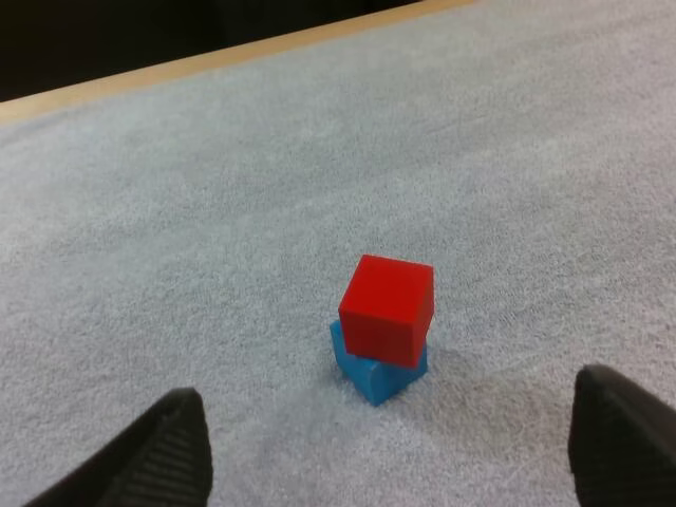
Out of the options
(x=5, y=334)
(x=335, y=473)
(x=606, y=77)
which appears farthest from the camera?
(x=606, y=77)

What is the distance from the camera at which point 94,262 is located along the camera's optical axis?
358mm

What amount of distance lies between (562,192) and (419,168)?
8.3cm

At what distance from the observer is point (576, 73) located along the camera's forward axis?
45.1 centimetres

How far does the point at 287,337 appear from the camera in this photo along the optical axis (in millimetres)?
299

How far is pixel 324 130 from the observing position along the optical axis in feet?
1.442

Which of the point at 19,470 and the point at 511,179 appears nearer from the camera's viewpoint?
the point at 19,470

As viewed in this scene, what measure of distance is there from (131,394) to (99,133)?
0.262 metres

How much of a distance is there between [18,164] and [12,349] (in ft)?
0.636

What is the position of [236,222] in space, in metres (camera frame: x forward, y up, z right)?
(0.371, 0.025, -0.066)

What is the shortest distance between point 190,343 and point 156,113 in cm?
25.6

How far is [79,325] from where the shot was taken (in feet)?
1.056

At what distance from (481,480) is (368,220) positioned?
0.163 m

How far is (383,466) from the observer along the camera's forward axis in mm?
246

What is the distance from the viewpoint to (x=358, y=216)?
0.361 m

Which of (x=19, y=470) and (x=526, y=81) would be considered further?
(x=526, y=81)

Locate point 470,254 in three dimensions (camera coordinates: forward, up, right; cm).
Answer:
(32.7, 0.6, 6.1)

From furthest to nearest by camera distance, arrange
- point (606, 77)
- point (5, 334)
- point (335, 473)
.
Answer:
point (606, 77), point (5, 334), point (335, 473)

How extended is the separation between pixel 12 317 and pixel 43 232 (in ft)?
0.232

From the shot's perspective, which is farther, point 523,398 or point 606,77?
point 606,77

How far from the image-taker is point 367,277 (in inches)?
9.29

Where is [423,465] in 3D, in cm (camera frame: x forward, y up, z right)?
(24.5, -7.6, 2.7)

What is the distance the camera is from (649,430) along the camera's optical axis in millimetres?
75
